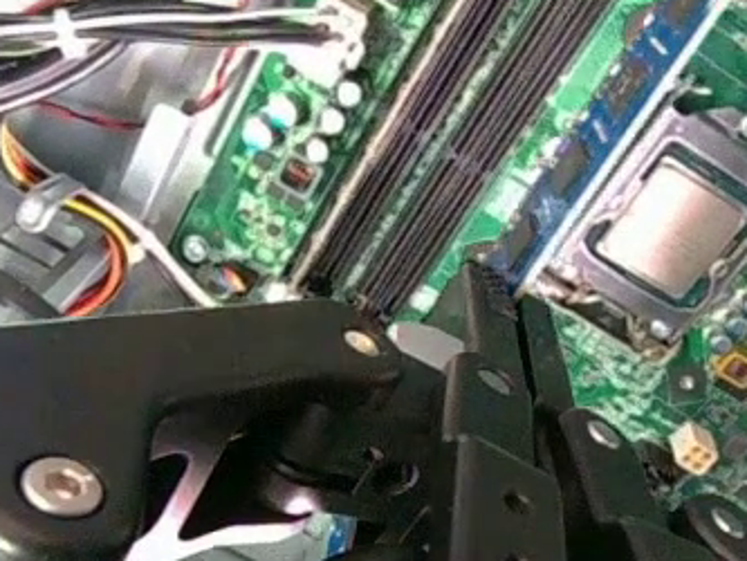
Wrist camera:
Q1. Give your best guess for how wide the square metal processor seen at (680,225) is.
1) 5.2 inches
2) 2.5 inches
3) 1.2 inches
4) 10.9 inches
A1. 3)

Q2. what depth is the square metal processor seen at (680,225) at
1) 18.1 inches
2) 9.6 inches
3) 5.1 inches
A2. 2)

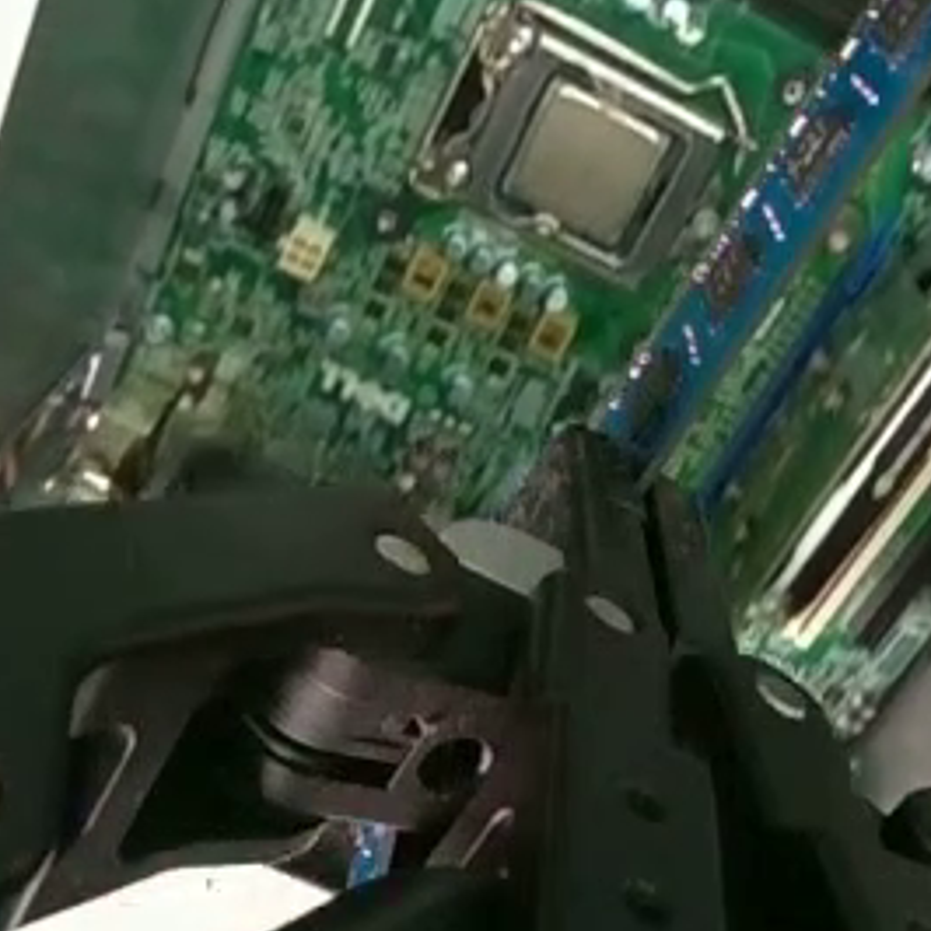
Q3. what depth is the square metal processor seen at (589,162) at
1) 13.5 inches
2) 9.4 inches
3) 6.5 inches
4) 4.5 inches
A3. 1)

